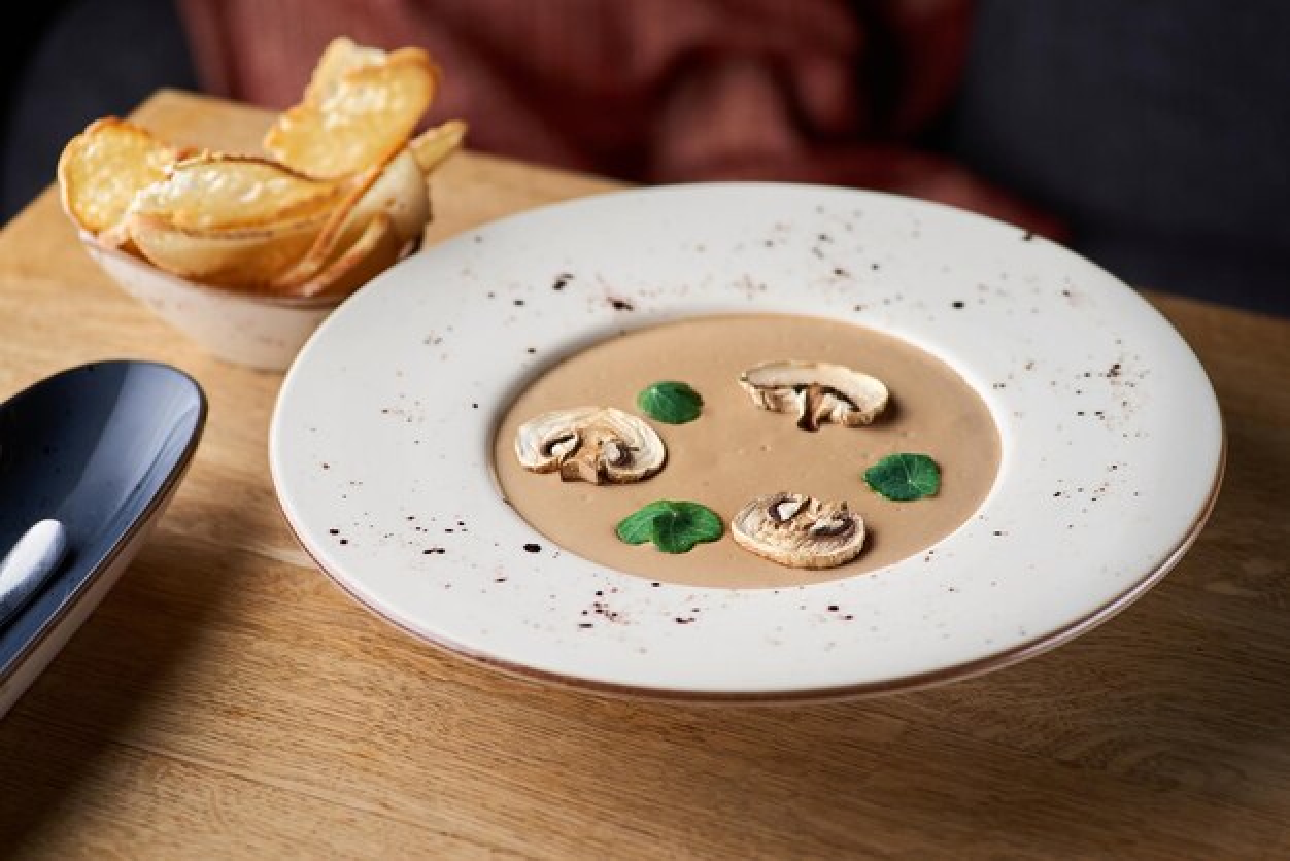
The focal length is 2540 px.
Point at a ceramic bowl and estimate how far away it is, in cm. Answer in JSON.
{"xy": [219, 312], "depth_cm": 83.3}
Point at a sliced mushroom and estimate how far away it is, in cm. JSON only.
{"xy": [590, 445], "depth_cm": 74.1}
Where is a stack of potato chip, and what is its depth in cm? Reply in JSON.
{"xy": [281, 196], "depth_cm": 80.9}
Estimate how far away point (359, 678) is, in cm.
72.9
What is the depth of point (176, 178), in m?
0.80
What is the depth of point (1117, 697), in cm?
71.7
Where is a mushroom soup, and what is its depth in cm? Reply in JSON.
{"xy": [753, 443], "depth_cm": 75.5}
